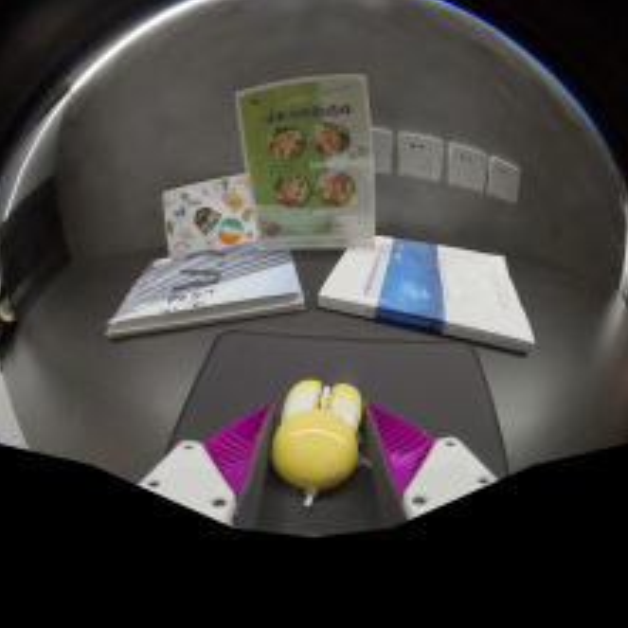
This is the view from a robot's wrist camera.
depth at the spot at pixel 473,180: 0.363 meters
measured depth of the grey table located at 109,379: 0.216 meters
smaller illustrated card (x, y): 206,214
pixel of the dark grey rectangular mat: 260,373
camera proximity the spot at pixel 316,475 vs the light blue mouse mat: can't see any light blue mouse mat
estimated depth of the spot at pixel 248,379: 0.228 meters
